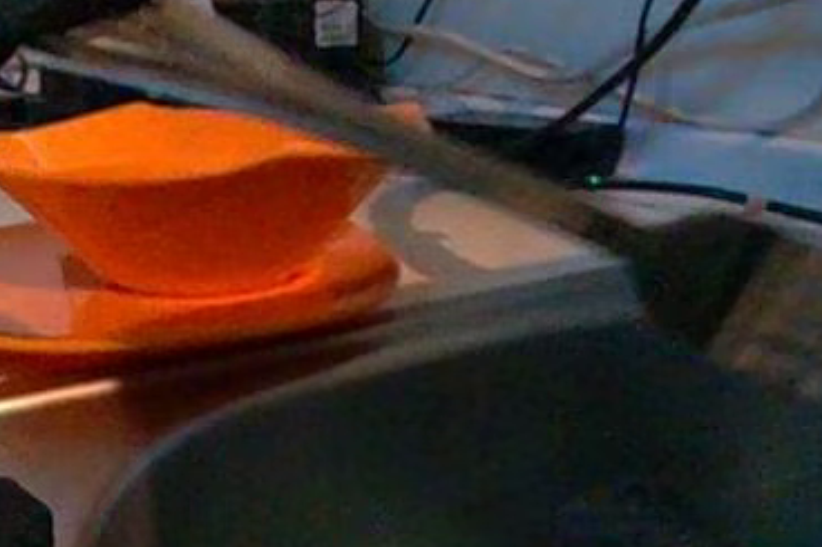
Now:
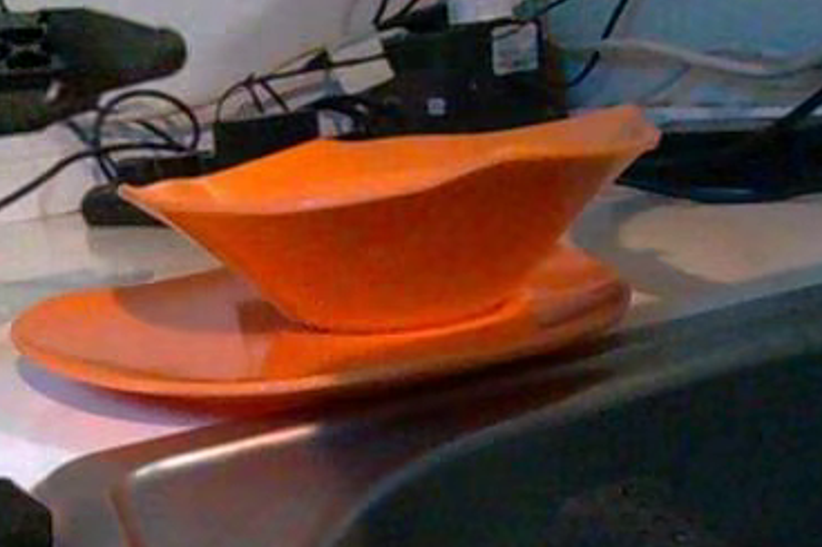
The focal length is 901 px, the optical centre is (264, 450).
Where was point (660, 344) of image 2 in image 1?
[421, 322]
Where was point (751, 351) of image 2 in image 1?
[494, 332]
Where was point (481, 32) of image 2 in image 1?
[305, 3]
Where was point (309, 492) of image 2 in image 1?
[104, 443]
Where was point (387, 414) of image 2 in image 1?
[180, 374]
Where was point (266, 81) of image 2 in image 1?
hidden
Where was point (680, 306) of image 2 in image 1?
[444, 289]
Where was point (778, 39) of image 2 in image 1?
[558, 47]
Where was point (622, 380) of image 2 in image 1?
[385, 353]
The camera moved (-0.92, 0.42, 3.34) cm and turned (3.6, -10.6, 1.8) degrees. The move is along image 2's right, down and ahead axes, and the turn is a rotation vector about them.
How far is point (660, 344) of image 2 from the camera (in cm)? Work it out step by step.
In image 1: (421, 322)
Lens distortion: small
Corrected for the turn = (421, 322) rotated by (-3.6, 10.6, -1.8) degrees = (595, 367)
Parallax in x = 595 - 660 = -65 px
Pixels from centre = 595 - 264 = 331 px
Depth = (focal length × move right - pixels from centre × move ahead) / parallax = (901 × (-0.92) - 331 × 3.34) / (-65) = (-828.92 - 1105.54) / (-65) = -1934.46 / (-65) = 29.8 cm
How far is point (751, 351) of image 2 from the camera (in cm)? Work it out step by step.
In image 1: (494, 332)
Lens distortion: small
Corrected for the turn = (494, 332) rotated by (-3.6, 10.6, -1.8) degrees = (677, 373)
Parallax in x = 677 - 751 = -74 px
Pixels from centre = 677 - 264 = 413 px
Depth = (focal length × move right - pixels from centre × move ahead) / parallax = (901 × (-0.92) - 413 × 3.34) / (-74) = (-828.92 - 1379.42) / (-74) = -2208.34 / (-74) = 29.8 cm
